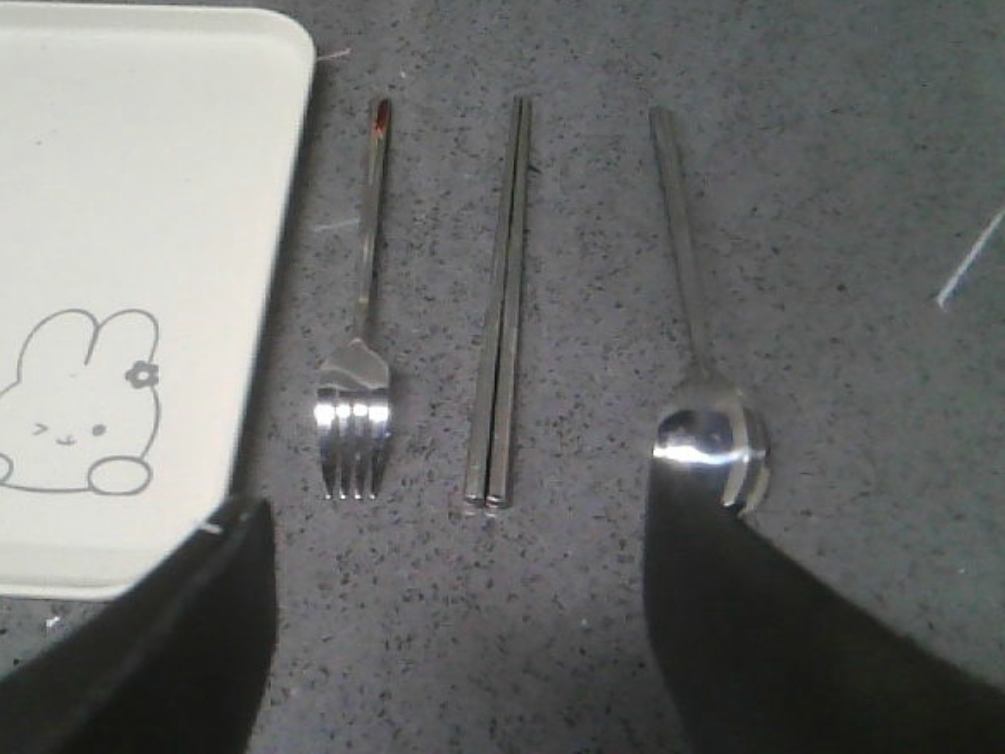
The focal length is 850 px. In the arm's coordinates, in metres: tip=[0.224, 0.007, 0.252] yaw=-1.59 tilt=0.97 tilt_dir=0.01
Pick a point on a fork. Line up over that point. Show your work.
Fork: at (352, 392)
Going straight down, the gripper lands at: (492, 735)
Offset right in the image: about -0.044 m
Offset up in the image: about 0.104 m
Image right, in the arm's axes = (cos(yaw), sin(yaw)) = (cos(-1.59), sin(-1.59)) = (-0.019, -1.000)
Image up, in the arm's axes = (-sin(yaw), cos(yaw)) = (1.000, -0.019)
Move = offset right * image right + offset up * image up = -0.044 * (-0.019, -1.000) + 0.104 * (1.000, -0.019) = (0.105, 0.042) m
Target = tip + move = (0.224, 0.007) + (0.105, 0.042) = (0.329, 0.049) m
Length of the move = sqrt(0.105^2 + 0.042^2) = 0.113 m
Lined up before the move (within 0.02 m)? 0.113 >= 0.02, so no
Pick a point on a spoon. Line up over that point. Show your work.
Spoon: at (712, 435)
Going straight down, the gripper lands at: (492, 735)
Offset right in the image: about 0.075 m
Offset up in the image: about 0.088 m
Image right, in the arm's axes = (cos(yaw), sin(yaw)) = (cos(-1.59), sin(-1.59)) = (-0.019, -1.000)
Image up, in the arm's axes = (-sin(yaw), cos(yaw)) = (1.000, -0.019)
Move = offset right * image right + offset up * image up = 0.075 * (-0.019, -1.000) + 0.088 * (1.000, -0.019) = (0.087, -0.077) m
Target = tip + move = (0.224, 0.007) + (0.087, -0.077) = (0.311, -0.070) m
Length of the move = sqrt(0.087^2 + (-0.077)^2) = 0.116 m
Lined up before the move (within 0.02 m)? 0.116 >= 0.02, so no
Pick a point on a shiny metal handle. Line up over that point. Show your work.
Shiny metal handle: at (662, 123)
Going straight down, the gripper lands at: (492, 735)
Offset right in the image: about 0.081 m
Offset up in the image: about 0.234 m
Image right, in the arm's axes = (cos(yaw), sin(yaw)) = (cos(-1.59), sin(-1.59)) = (-0.019, -1.000)
Image up, in the arm's axes = (-sin(yaw), cos(yaw)) = (1.000, -0.019)
Move = offset right * image right + offset up * image up = 0.081 * (-0.019, -1.000) + 0.234 * (1.000, -0.019) = (0.232, -0.085) m
Target = tip + move = (0.224, 0.007) + (0.232, -0.085) = (0.456, -0.078) m
Length of the move = sqrt(0.232^2 + (-0.085)^2) = 0.247 m
Lined up before the move (within 0.02 m)? 0.247 >= 0.02, so no
